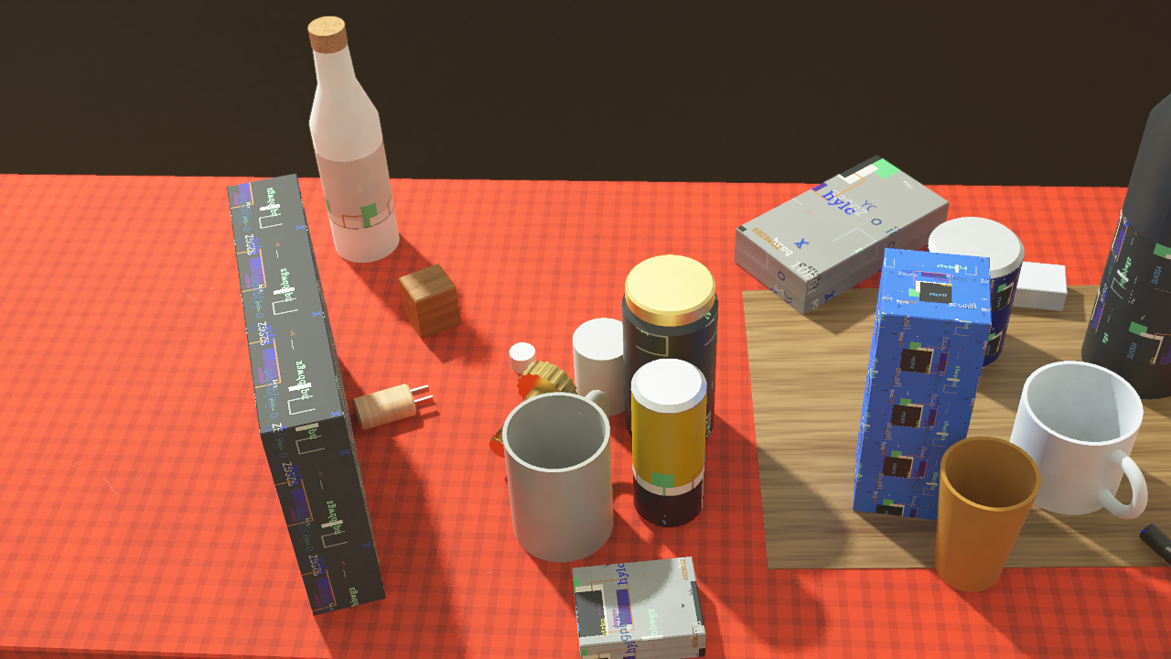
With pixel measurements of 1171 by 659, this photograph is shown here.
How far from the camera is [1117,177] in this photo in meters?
1.656

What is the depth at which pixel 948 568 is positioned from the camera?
38.94 inches

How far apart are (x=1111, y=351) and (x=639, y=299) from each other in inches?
15.59

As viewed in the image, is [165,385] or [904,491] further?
[165,385]

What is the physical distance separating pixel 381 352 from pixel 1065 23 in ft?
2.774

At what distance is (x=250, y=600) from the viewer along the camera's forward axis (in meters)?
1.016

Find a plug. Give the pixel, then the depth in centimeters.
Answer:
(388, 405), 112.6 centimeters

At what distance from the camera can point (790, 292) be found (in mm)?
1209

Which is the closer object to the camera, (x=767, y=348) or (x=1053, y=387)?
(x=1053, y=387)

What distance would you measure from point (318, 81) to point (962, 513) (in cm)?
62.9

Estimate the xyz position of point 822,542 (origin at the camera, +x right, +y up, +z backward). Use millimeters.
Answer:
(176, -157, -1033)

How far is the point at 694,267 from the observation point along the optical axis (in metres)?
1.030

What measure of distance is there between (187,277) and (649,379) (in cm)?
51.7

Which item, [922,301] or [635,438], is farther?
[635,438]

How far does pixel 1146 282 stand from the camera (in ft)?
3.448

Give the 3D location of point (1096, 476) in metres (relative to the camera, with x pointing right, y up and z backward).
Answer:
(0.371, -0.106, -1.013)

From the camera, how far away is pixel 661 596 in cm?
97.1

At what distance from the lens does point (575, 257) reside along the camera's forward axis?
1279 mm
